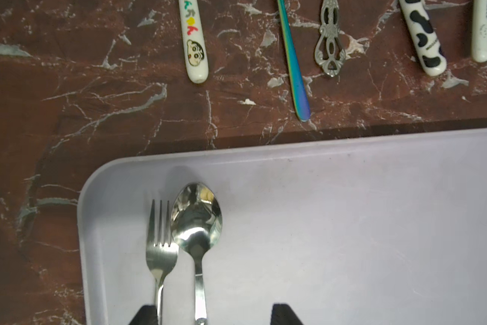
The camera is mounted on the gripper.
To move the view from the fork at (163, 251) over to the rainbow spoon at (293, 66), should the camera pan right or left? right
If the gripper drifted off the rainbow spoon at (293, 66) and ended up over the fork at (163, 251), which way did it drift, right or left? left
